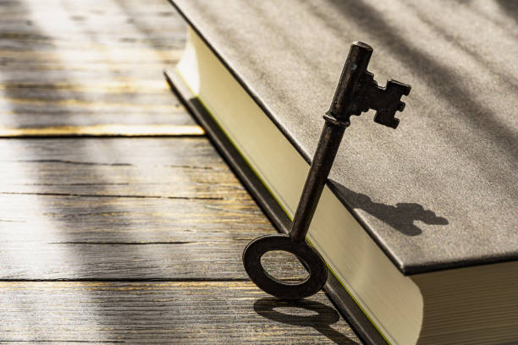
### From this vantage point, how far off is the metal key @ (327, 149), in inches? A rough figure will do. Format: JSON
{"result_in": 12}

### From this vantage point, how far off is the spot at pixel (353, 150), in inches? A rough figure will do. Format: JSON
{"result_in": 13}

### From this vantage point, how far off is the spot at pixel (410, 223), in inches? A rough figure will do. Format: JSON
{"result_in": 11}

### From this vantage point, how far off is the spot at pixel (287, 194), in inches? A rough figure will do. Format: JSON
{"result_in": 15}

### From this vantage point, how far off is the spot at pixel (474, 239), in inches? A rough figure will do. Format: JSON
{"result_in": 11}

